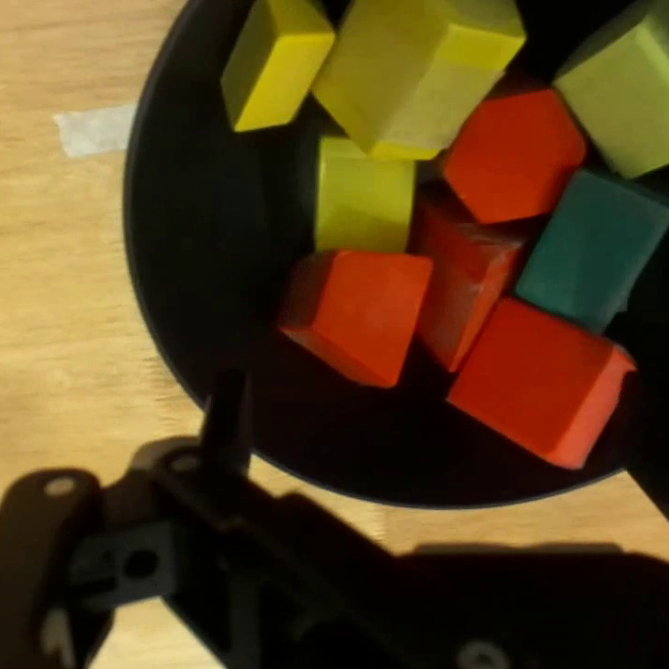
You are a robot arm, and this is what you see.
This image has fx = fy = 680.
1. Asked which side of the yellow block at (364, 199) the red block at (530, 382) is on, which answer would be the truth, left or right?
Right
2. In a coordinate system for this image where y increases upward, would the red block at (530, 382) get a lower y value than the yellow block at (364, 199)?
Yes
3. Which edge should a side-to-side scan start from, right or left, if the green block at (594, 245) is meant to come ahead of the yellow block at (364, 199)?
Right
